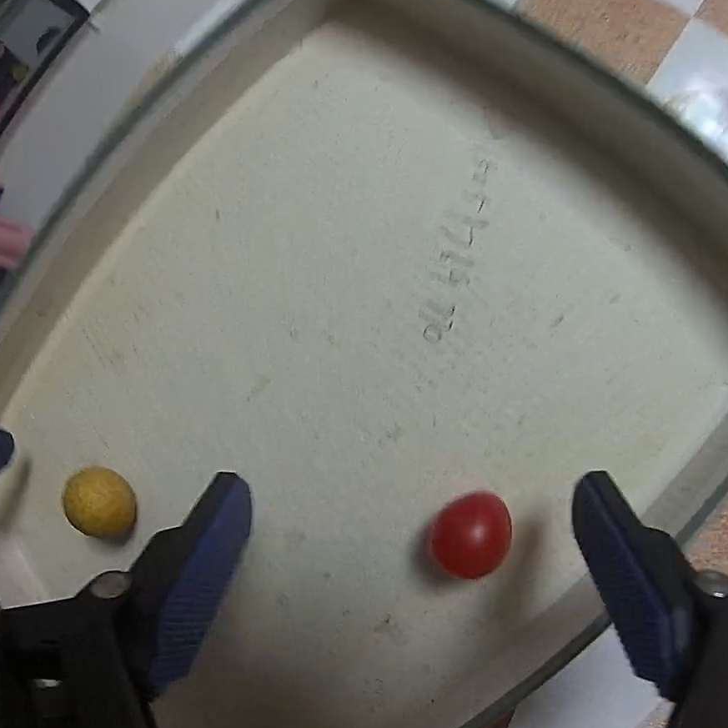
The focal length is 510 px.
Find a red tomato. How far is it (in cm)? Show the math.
Position in the image: (471, 533)
Endpoints: (441, 567), (504, 503)
Span in the image = √((504 − 441)² + (567 − 503)²) = 90 px
Real span ≈ 2.3 cm
Depth = focal length × real span / span in the image = 510 × 2.3 / 90 = 13.0 cm
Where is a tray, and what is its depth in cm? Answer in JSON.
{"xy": [388, 258], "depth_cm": 15.5}
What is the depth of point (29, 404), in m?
0.178
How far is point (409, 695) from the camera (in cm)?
13.8
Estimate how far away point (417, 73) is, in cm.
16.3
